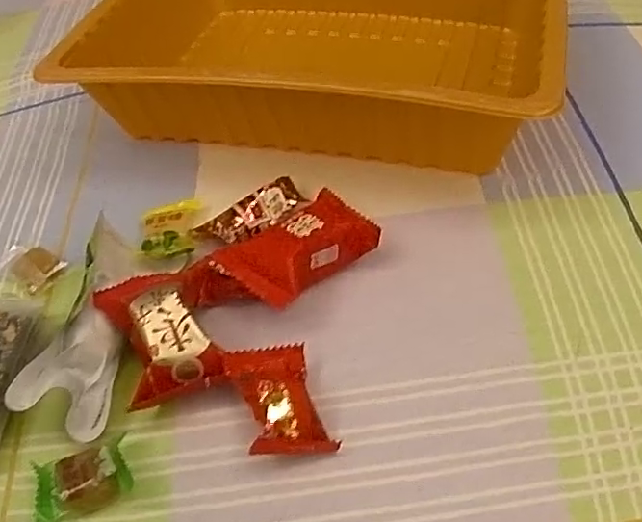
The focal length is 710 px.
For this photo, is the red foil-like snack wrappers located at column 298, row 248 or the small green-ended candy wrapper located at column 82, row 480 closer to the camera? small green-ended candy wrapper
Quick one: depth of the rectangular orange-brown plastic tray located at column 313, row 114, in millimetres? 355
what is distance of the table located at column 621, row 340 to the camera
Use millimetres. 287
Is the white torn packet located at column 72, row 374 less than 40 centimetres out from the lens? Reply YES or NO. YES.
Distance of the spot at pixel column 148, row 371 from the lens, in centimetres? 27.0
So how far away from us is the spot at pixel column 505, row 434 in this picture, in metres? 0.262
